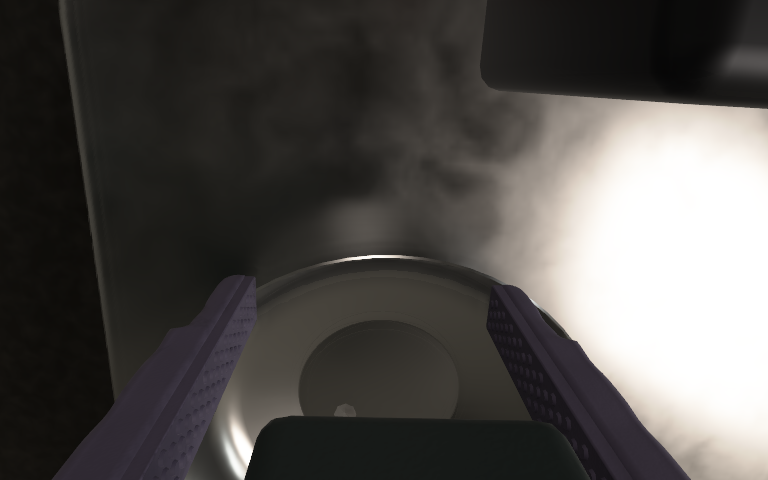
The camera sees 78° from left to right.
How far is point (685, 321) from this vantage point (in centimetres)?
42.2

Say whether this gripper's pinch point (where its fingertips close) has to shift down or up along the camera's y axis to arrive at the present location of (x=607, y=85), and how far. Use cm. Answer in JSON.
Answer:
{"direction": "up", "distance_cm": 6.3}

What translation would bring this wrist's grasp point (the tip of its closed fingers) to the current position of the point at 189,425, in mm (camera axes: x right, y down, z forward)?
(-37, 17, -68)

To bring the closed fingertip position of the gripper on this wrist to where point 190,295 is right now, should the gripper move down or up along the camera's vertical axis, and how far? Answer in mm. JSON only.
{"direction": "down", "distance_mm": 24}

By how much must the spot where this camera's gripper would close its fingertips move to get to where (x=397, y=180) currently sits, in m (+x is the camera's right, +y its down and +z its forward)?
(0.014, -0.068, 0.204)

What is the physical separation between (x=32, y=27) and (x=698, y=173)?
4.505 feet

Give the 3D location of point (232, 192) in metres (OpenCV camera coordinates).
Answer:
(-0.117, -0.037, 0.369)

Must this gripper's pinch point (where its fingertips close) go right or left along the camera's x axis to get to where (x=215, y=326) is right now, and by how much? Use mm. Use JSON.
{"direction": "left", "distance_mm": 42}

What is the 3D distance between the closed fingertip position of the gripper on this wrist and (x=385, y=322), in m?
0.240

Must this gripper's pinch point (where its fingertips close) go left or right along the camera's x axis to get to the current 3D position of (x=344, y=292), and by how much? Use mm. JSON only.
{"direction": "left", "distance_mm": 28}

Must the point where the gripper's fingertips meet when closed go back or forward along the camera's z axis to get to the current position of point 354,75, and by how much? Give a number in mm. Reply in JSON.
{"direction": "forward", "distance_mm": 179}

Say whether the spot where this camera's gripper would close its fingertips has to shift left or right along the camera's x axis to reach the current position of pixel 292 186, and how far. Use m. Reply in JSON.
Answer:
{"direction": "left", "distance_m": 0.067}

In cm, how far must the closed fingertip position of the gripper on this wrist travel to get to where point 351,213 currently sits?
21.7

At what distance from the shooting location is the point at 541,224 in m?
0.388

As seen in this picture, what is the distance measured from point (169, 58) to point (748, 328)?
1.734ft

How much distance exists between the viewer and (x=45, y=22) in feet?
3.649

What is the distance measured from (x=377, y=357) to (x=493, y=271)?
0.124 meters

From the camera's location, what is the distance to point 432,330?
40.4 cm

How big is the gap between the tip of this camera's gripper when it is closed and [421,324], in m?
0.243

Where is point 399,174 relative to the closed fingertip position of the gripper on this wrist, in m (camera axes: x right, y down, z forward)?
(0.016, -0.073, 0.203)
